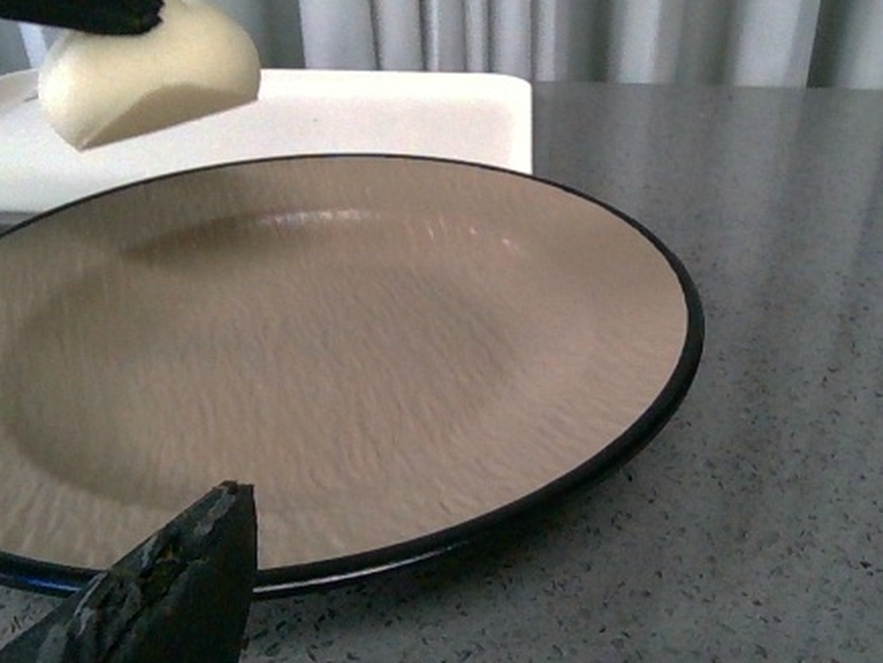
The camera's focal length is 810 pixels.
Moving straight along its axis, the tool tip reaches the level of the plate seen at (x=408, y=345) after 14.6 centimetres.
The side-to-side move that centers the gripper on the plate seen at (x=408, y=345) is 3.8 centimetres to the left.
